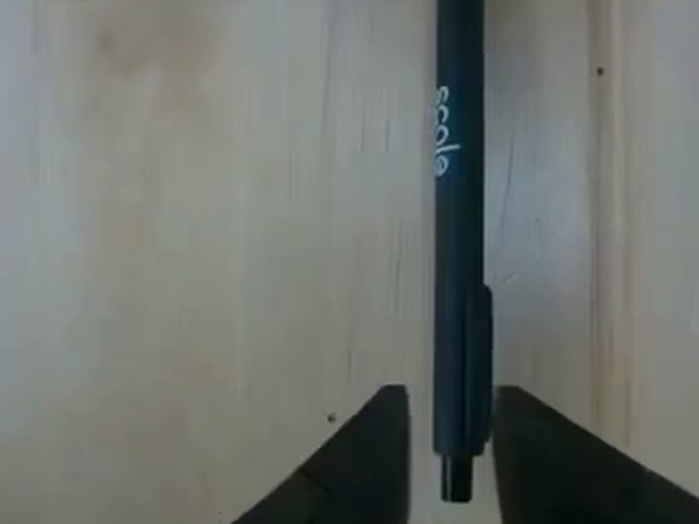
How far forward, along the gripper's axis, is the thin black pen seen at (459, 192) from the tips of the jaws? Approximately 29 millimetres.
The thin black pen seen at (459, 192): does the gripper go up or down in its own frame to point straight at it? Up.
